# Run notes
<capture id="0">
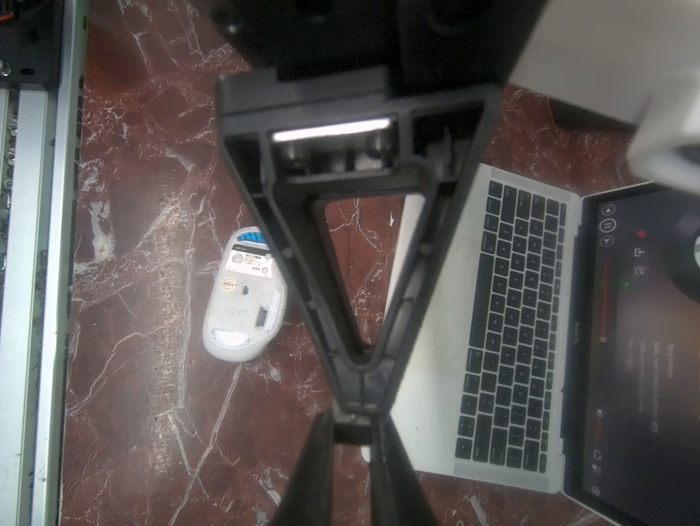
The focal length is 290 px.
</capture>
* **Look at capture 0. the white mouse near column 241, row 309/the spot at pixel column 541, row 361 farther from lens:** spot at pixel column 541, row 361
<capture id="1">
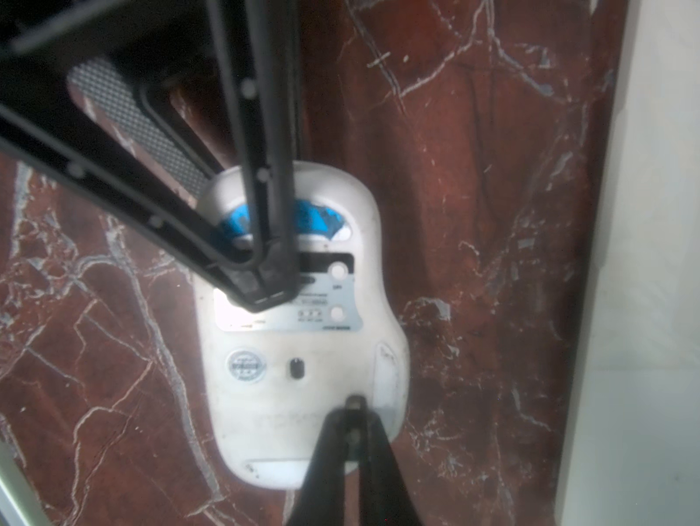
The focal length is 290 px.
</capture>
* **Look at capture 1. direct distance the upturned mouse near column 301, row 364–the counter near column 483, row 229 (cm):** 8.8
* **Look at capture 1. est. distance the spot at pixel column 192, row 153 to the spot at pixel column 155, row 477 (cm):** 15.2
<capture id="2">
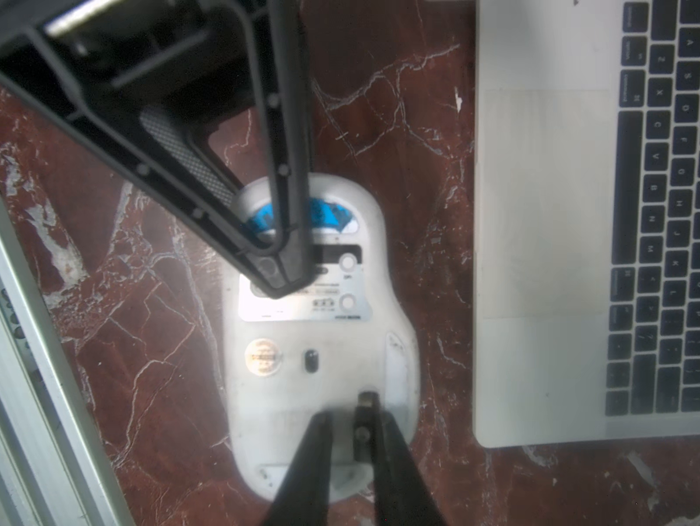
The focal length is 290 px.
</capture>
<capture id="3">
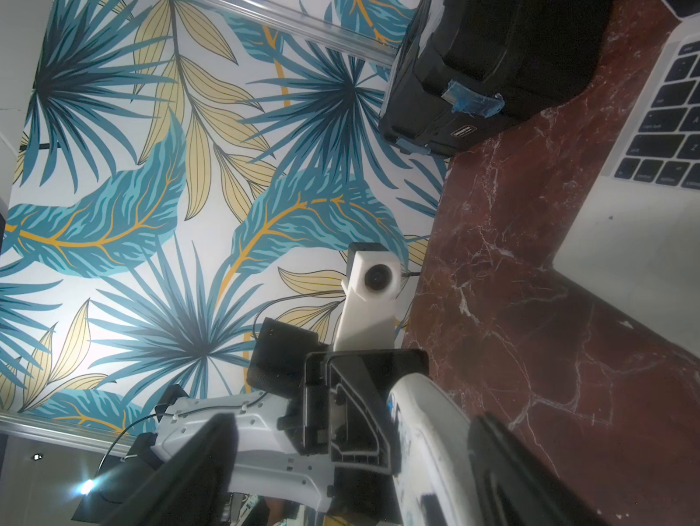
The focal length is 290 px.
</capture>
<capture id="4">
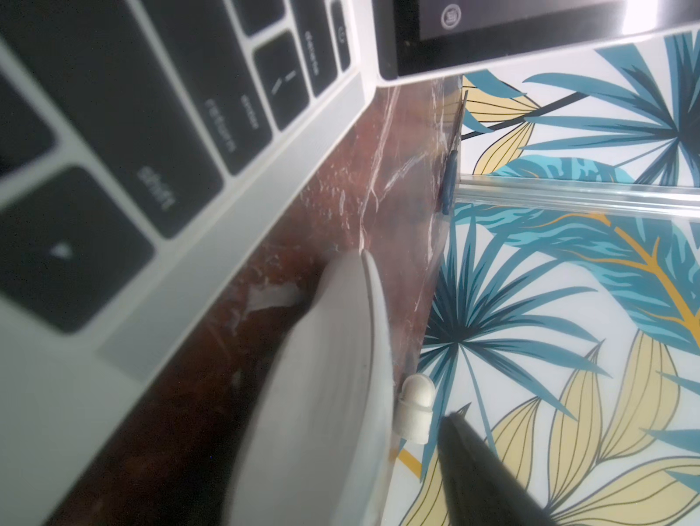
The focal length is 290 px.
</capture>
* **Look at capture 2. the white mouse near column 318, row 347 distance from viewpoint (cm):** 9.4
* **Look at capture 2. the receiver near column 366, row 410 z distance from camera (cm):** 9.3
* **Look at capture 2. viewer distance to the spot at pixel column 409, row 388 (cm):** 9.6
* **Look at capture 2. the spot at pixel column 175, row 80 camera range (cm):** 7.4
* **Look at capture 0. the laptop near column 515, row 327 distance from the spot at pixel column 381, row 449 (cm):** 29.6
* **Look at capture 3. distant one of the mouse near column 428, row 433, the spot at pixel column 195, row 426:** spot at pixel column 195, row 426
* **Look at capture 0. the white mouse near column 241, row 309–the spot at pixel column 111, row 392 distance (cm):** 13.3
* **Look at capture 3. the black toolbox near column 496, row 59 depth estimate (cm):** 31.8
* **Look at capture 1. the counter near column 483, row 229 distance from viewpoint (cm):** 12.2
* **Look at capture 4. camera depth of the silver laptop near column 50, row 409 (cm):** 4.1
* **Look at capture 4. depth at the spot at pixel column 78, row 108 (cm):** 3.9
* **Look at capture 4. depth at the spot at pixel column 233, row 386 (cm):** 8.8
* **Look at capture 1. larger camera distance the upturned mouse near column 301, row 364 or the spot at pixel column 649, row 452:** spot at pixel column 649, row 452
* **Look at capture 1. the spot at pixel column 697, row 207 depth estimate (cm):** 11.3
